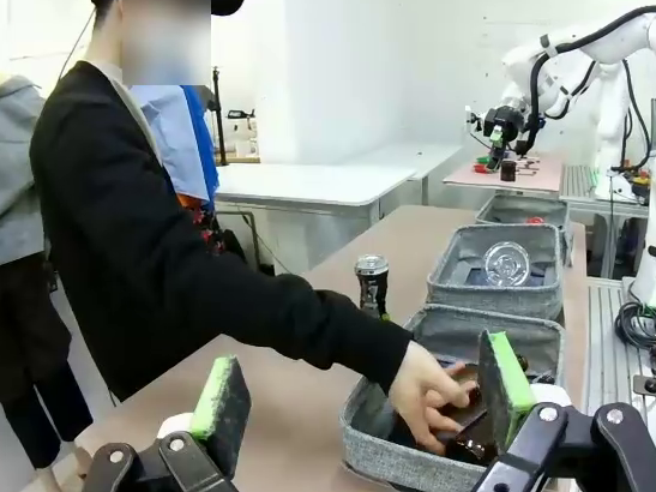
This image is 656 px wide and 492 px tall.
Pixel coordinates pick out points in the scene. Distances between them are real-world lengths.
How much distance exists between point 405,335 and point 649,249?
2.630 feet

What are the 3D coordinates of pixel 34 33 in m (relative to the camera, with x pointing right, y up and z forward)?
(-2.554, 1.812, 2.819)

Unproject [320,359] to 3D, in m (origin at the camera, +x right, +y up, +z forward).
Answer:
(-0.009, -0.130, 0.487)

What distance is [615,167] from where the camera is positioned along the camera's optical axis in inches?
67.89

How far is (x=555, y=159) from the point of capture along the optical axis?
2516 mm

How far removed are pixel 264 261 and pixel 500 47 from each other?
8.143 ft

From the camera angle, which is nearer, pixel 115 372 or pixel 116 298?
pixel 116 298

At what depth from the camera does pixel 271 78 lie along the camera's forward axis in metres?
2.197

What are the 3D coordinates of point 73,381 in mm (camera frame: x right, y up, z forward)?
(-848, -449, 1232)

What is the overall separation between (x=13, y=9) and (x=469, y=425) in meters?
4.155

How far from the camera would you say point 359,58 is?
277.0 cm

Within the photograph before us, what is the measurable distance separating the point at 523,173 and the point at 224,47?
261.2cm

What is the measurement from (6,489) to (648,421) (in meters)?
2.092

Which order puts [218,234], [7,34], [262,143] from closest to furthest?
1. [218,234]
2. [262,143]
3. [7,34]

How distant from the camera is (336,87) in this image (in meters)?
2.566

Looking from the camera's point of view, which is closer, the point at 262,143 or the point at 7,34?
the point at 262,143

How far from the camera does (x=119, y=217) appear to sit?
515 millimetres

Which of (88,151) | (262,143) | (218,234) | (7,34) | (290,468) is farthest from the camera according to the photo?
(7,34)

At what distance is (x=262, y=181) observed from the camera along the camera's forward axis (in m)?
1.966

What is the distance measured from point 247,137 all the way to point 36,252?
1.917 metres

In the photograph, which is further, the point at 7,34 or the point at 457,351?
the point at 7,34

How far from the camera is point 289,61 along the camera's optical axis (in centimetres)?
214.3

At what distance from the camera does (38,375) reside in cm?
109.8
